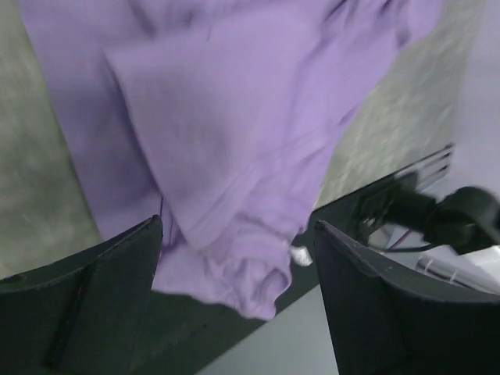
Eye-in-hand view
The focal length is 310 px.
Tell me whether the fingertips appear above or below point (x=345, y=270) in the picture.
above

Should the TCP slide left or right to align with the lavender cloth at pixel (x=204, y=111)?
left

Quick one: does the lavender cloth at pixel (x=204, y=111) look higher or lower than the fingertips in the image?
higher

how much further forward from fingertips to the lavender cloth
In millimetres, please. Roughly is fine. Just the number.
79

